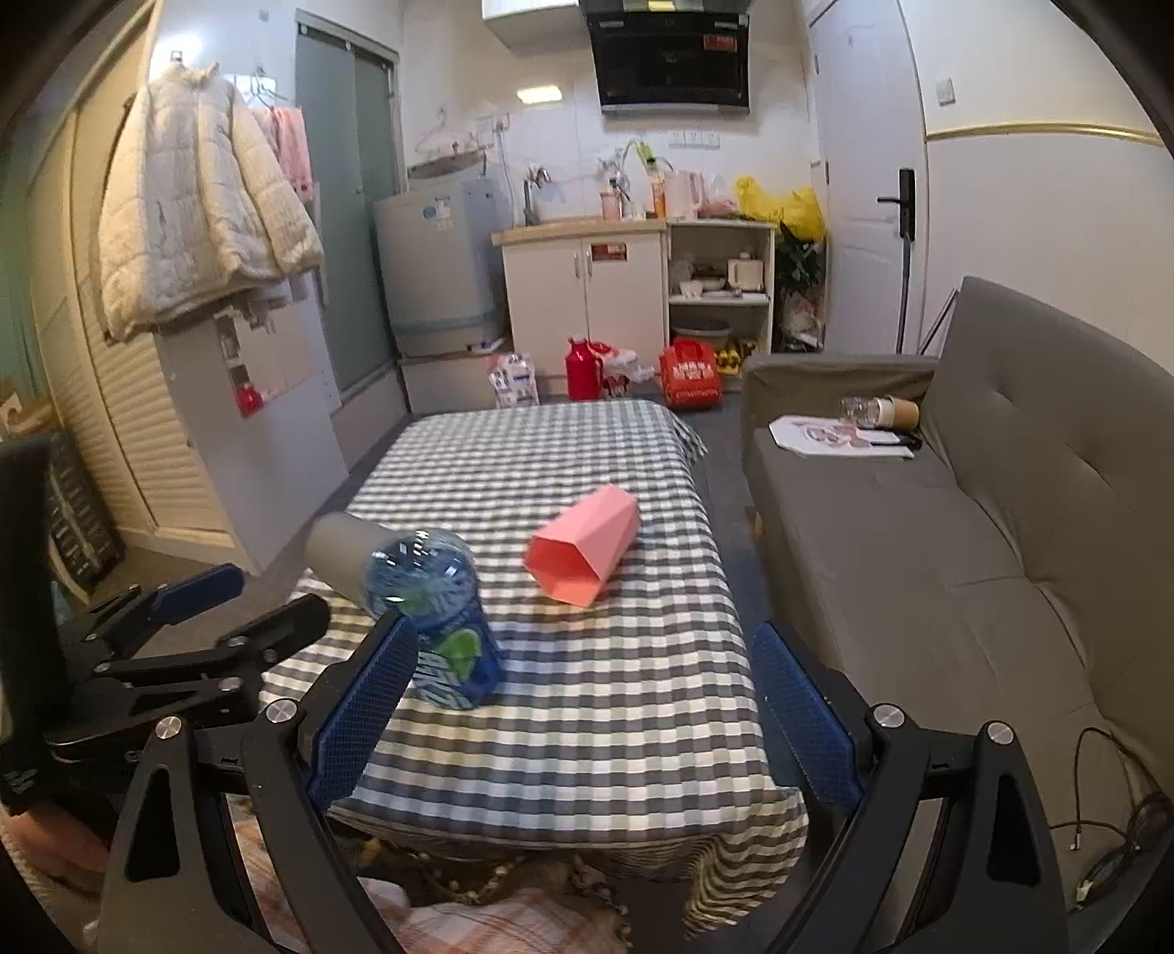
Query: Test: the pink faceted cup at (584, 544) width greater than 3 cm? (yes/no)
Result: Yes.
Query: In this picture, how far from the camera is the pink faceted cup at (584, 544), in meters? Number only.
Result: 0.322
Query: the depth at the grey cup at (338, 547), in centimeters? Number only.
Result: 32.8
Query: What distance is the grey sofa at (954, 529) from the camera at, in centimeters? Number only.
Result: 65.2
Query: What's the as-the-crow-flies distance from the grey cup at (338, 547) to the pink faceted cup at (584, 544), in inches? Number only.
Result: 7.9
